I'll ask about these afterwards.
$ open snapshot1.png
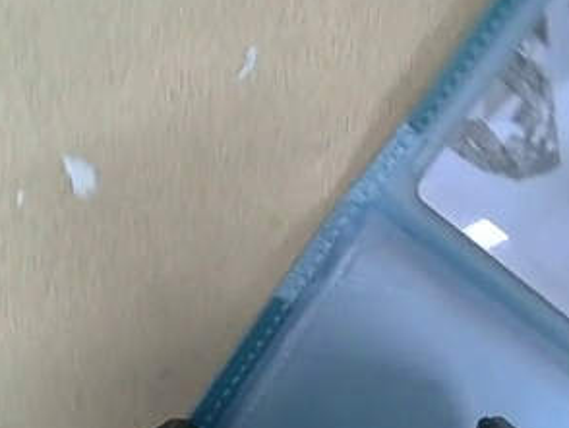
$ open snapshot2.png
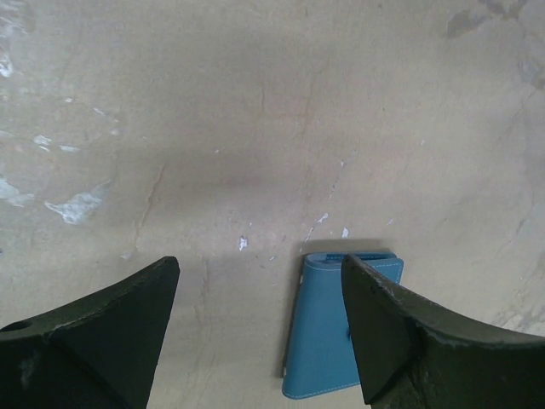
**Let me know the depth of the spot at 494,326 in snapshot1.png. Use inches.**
Depth: 5.9 in.

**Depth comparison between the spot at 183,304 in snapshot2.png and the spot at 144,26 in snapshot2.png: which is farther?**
The more distant is the spot at 183,304 in snapshot2.png.

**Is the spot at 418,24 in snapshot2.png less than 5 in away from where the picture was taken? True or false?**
false

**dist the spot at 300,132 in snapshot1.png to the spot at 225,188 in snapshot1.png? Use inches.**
Roughly 0.7 in.

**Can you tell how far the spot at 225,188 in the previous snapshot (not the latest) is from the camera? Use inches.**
5.8 in or so.

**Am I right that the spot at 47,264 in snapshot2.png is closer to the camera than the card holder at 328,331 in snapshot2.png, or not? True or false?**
true

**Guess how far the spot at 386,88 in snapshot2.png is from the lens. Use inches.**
Maybe 7.9 in.

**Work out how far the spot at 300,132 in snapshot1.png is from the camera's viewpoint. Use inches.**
Looks like 5.9 in.

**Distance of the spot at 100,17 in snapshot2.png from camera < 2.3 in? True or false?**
false

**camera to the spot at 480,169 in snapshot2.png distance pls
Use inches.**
10.0 in from the camera.

